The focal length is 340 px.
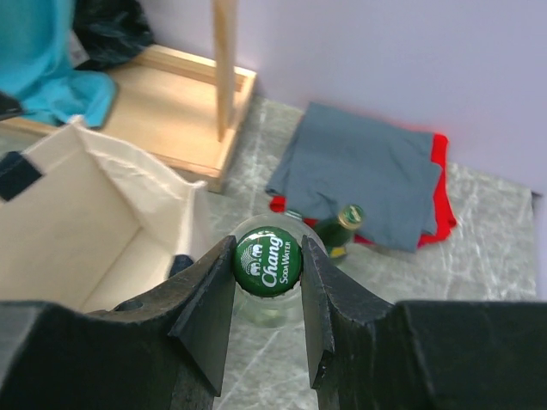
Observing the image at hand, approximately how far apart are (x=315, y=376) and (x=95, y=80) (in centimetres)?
69.3

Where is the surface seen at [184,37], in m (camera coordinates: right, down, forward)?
(-0.164, -0.309, 0.618)

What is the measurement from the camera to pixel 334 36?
522 mm

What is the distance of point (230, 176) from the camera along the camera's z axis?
59.6 centimetres

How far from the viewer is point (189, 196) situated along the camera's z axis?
293mm

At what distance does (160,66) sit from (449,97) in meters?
0.530

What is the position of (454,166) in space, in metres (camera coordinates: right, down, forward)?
(0.365, -0.078, 0.669)

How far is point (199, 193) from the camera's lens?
301 millimetres

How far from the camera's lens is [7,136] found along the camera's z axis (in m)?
0.568

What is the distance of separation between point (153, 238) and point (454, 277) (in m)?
0.507

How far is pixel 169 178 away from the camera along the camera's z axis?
0.306 metres

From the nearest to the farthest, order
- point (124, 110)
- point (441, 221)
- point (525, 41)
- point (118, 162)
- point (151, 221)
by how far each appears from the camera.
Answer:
point (118, 162) → point (151, 221) → point (525, 41) → point (441, 221) → point (124, 110)

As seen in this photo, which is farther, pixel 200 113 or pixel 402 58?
pixel 200 113

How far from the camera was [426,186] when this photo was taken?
1.913 feet

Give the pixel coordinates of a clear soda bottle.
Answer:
(267, 260)

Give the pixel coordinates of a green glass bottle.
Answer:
(335, 233)

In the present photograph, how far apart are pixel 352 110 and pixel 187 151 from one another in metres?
0.315

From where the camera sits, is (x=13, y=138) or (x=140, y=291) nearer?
(x=140, y=291)

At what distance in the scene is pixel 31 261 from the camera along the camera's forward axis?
0.364 meters
